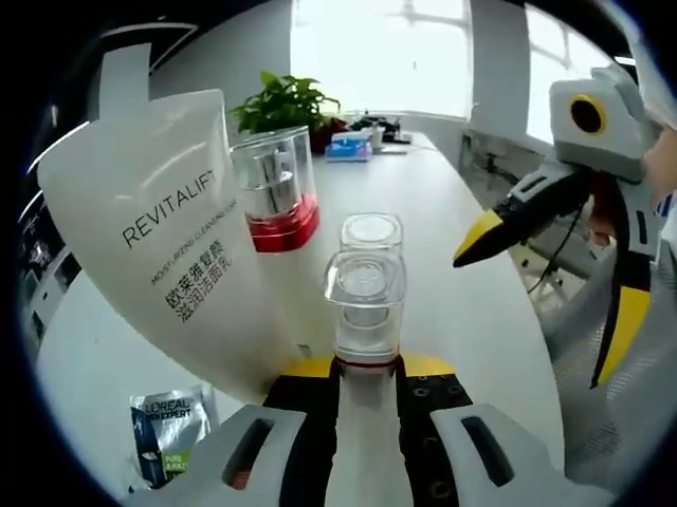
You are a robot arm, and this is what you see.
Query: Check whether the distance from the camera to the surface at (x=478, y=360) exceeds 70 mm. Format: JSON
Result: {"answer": true}
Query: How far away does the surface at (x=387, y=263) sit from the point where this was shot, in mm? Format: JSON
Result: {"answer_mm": 81}
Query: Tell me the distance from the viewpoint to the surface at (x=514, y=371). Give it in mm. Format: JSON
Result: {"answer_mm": 145}
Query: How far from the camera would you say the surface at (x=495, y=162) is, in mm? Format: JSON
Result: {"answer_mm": 1593}
